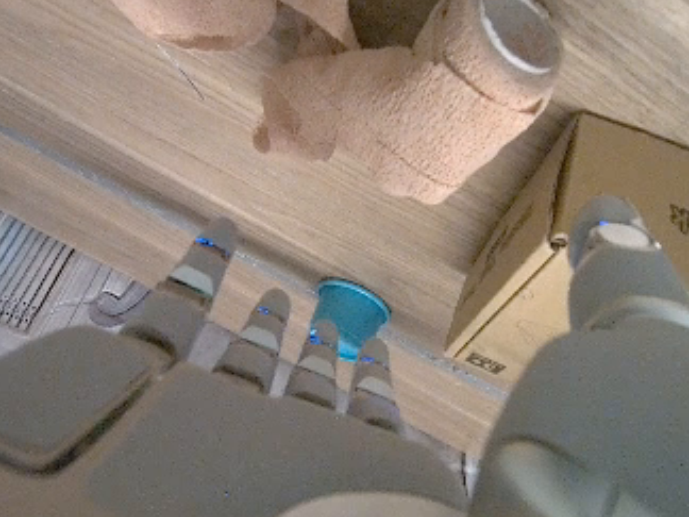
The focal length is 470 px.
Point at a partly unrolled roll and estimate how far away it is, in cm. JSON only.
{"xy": [424, 105], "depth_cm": 17.0}
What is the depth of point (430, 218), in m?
0.304
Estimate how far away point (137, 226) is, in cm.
51.4
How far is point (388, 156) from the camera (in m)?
0.194
